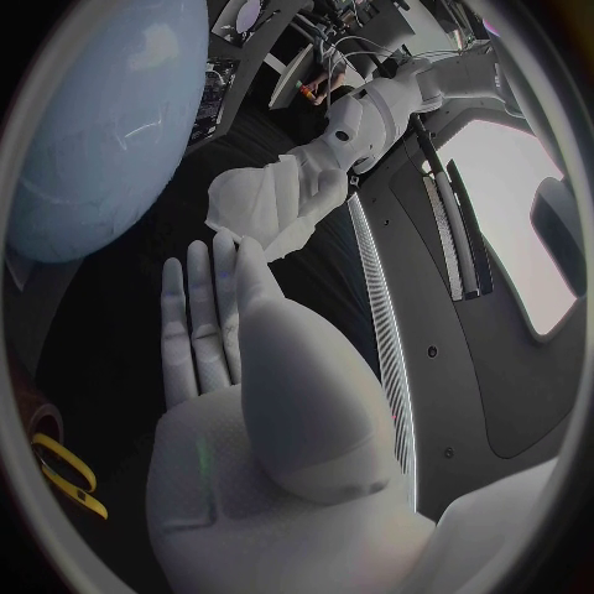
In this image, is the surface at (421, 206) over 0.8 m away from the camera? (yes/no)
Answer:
Yes
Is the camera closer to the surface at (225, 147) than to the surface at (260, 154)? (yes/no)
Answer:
Yes
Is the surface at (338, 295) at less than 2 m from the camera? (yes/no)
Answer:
Yes
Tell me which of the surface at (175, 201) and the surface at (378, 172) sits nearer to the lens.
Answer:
The surface at (175, 201)
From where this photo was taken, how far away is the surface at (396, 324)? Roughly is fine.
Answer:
1.4 m
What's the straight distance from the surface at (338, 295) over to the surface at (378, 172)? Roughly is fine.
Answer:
2.3 m
